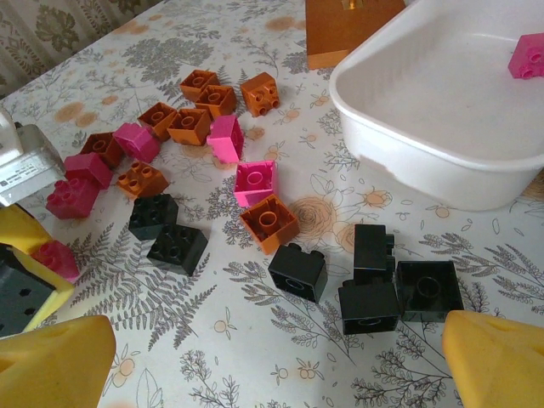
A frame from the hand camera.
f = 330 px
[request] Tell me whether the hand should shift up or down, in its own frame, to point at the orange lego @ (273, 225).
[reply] down
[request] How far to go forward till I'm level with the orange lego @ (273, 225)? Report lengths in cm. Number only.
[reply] 14.1
